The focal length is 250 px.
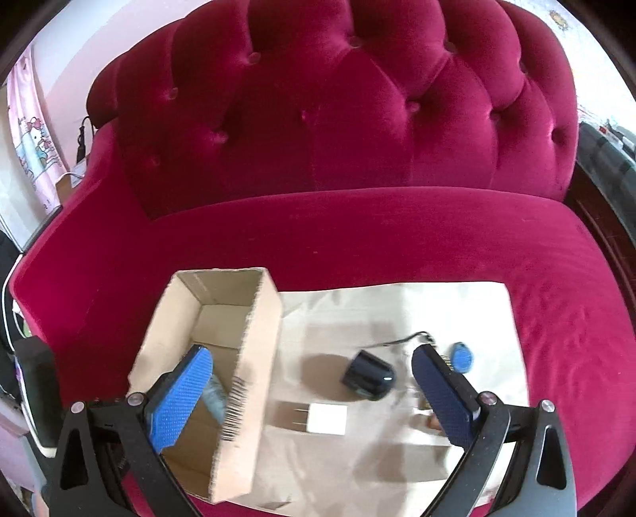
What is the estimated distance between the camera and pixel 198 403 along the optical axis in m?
0.211

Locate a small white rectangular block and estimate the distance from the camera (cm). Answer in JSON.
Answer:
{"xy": [326, 418], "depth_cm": 17.7}

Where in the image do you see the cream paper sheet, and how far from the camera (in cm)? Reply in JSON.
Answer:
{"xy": [397, 310], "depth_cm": 23.8}

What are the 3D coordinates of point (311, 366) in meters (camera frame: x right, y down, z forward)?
(-0.004, 0.088, 0.229)

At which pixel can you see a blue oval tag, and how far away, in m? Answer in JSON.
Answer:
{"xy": [462, 356], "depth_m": 0.202}

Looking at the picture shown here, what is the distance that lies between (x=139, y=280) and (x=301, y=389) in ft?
1.128

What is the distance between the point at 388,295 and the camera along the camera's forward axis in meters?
0.246

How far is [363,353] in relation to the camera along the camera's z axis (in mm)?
199

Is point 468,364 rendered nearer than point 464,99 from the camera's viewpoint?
Yes

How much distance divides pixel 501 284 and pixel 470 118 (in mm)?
300

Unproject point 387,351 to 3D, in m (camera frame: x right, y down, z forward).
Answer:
(0.070, 0.073, 0.224)

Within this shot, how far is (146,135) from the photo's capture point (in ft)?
1.239

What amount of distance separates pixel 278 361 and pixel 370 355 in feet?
0.311

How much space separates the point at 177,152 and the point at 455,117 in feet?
1.778

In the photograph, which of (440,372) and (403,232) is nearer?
(440,372)

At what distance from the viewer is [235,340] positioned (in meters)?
0.252

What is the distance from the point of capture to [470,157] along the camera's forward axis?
345 mm

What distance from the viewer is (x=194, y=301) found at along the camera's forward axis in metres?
0.274

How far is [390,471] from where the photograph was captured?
0.152 m

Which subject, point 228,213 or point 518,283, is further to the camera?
point 228,213
